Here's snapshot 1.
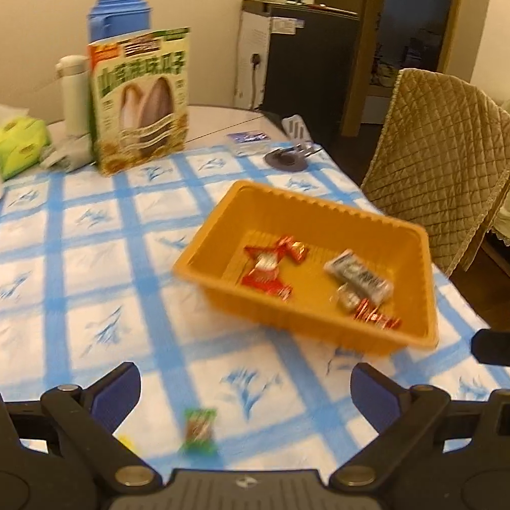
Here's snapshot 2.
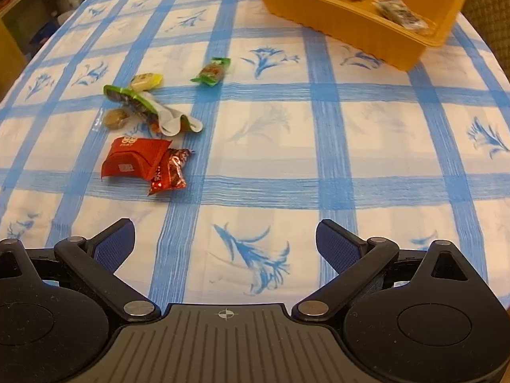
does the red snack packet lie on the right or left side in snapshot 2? left
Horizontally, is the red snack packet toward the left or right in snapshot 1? right
